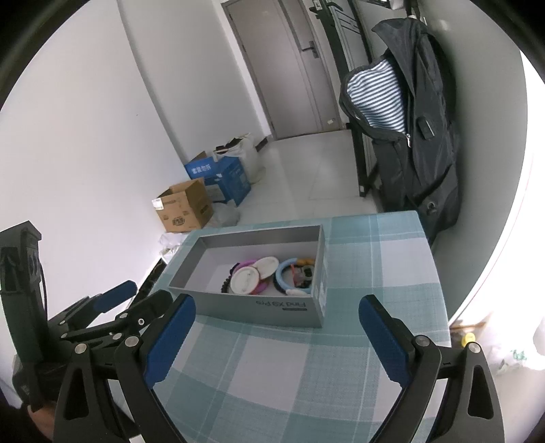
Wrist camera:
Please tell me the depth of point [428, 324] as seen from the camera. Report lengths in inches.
6.1

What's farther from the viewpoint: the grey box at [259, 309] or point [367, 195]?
point [367, 195]

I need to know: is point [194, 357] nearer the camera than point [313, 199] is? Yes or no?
Yes

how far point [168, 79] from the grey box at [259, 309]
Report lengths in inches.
62.3

